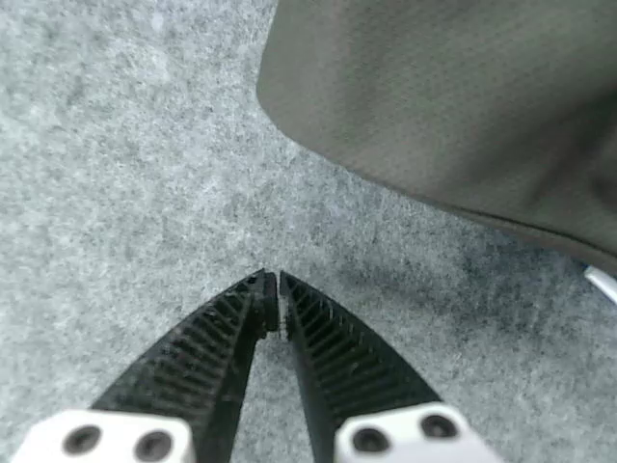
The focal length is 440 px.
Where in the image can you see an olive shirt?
(453, 86)

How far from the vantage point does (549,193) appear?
11.5 centimetres

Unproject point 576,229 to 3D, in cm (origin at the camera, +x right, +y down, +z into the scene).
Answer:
(7.4, 0.1, 11.9)

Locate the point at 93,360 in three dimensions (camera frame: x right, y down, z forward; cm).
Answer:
(-6.2, 4.0, 13.0)

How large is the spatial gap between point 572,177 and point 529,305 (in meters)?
0.051

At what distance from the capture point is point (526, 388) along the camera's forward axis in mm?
146

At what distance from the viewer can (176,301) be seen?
0.133 meters

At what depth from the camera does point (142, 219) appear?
5.24 inches

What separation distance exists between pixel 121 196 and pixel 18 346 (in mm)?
53

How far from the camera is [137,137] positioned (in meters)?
0.134

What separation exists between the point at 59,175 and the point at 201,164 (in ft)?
0.137

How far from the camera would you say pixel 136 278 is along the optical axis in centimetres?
13.2

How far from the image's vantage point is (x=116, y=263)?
13.2 cm

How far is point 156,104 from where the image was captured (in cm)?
13.5
